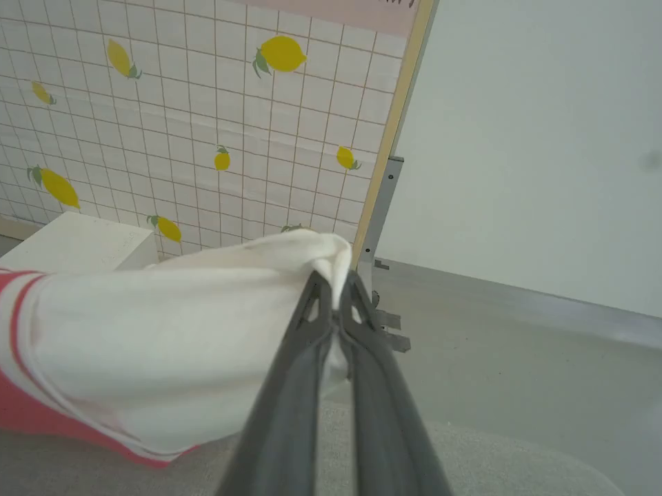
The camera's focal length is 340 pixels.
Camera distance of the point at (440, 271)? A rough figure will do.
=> 98 centimeters from the camera.
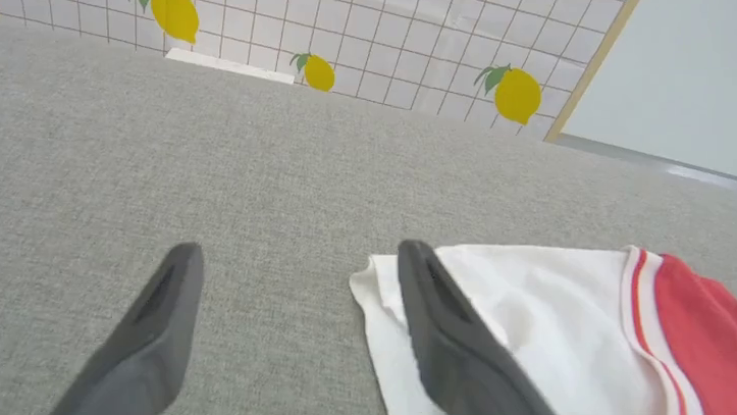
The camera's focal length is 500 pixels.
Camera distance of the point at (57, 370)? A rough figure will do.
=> 14 centimeters from the camera.
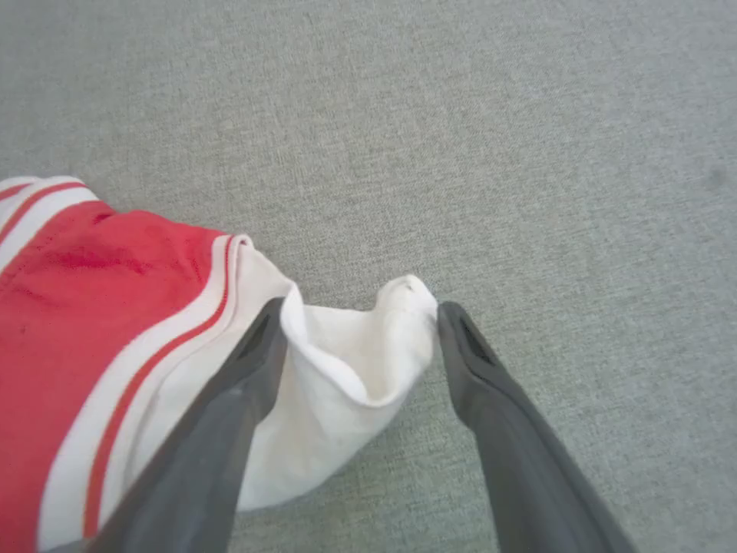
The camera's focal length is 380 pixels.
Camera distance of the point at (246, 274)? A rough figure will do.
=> 13 centimeters from the camera.
